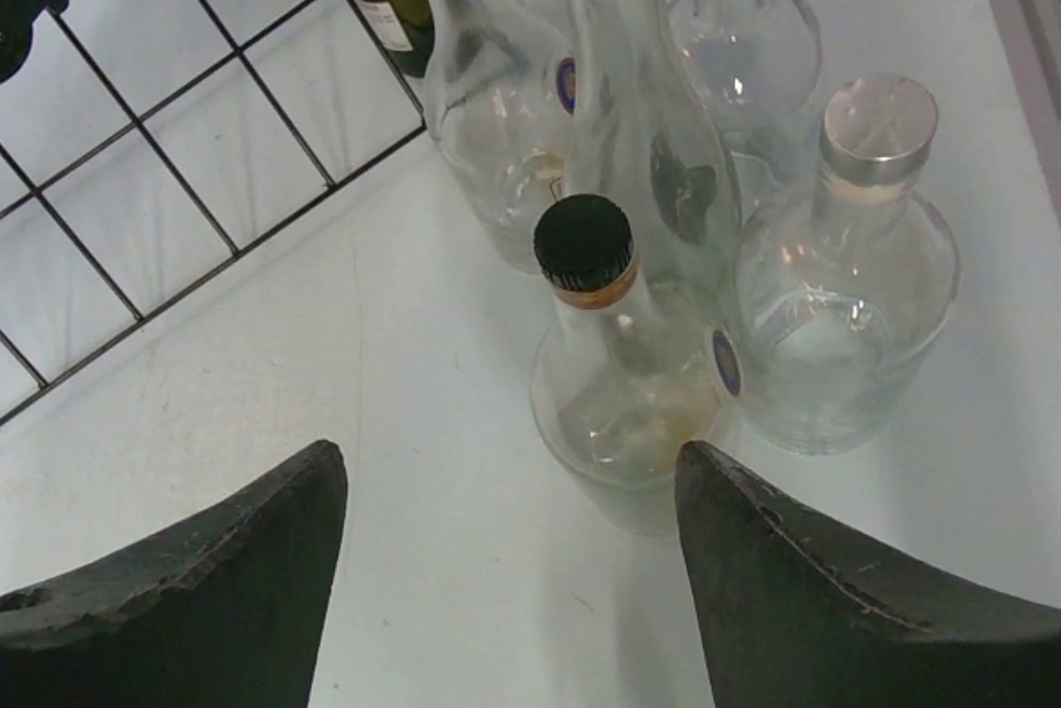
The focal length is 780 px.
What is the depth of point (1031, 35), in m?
0.51
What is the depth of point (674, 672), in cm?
40.5
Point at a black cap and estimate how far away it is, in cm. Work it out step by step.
Location: (585, 248)
Opposite edges: (583, 194), (583, 292)
Apparent size = 292 − 194 = 98 px
Real size ≈ 2.8 cm
Distance = focal length × real size / apparent size = 780 × 2.8 / 98 = 22.3 cm
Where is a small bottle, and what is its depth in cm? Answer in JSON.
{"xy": [741, 19], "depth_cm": 33.9}
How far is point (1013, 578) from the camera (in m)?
0.38
